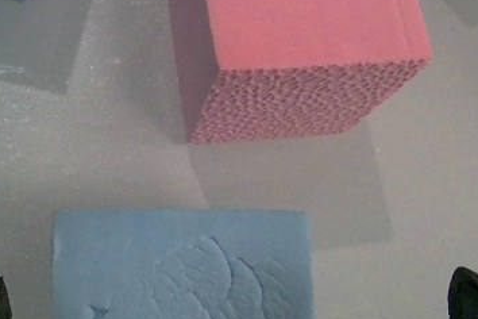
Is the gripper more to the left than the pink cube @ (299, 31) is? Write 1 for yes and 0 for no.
1
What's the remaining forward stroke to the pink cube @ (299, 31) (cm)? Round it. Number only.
6
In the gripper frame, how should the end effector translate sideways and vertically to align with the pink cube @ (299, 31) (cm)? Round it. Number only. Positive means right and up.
[3, 3]
